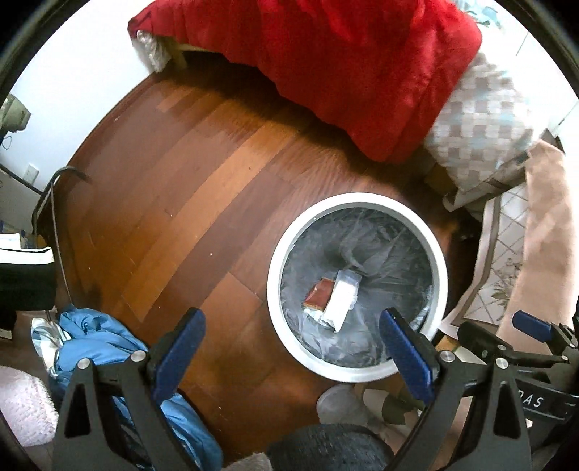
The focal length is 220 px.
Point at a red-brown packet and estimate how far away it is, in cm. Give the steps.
Location: (318, 291)
Endpoints: (312, 308), (327, 278)
Apparent size = sqrt((327 - 312)**2 + (308 - 278)**2) = 34 px
Actual size ~ 7.4 cm
Depth = focal length * actual size / apparent size = 220 * 7.4 / 34 = 47.9 cm
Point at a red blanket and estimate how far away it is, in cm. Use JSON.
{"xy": [344, 64], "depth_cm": 35.8}
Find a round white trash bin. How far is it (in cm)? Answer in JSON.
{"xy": [275, 260], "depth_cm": 26.7}
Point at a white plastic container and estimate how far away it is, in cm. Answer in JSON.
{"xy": [343, 295], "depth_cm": 47.6}
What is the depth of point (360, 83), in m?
0.380
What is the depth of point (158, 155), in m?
0.662
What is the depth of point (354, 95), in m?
0.418
